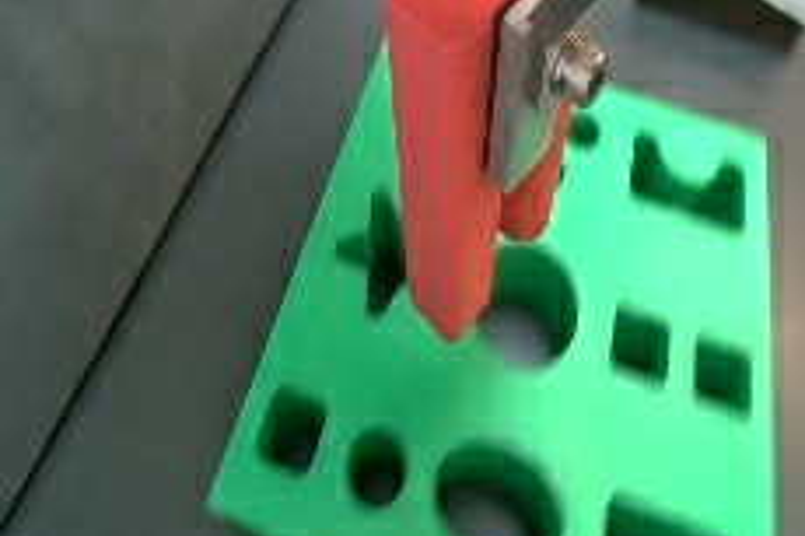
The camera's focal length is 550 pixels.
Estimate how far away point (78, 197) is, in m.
0.30
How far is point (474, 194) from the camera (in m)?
0.14
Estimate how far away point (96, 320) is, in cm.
29.9
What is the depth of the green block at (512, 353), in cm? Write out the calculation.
True size: about 22.9 cm
Edge pixels: (293, 277), (772, 444)
Size in pixels = sqrt((772 - 293)^2 + (444 - 277)^2) = 507 px
Depth = focal length * true size / size in pixels = 550 * 22.9 / 507 = 24.8 cm
